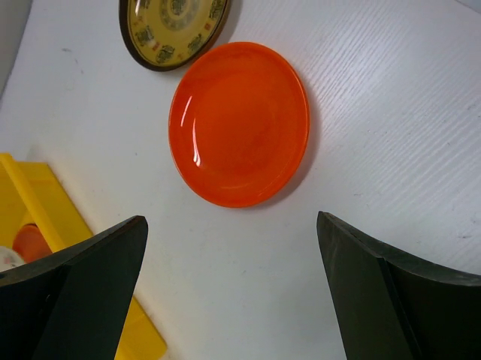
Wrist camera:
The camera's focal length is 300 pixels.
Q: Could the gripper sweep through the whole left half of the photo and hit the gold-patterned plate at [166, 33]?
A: Yes
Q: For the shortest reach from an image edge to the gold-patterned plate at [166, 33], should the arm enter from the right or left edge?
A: Left
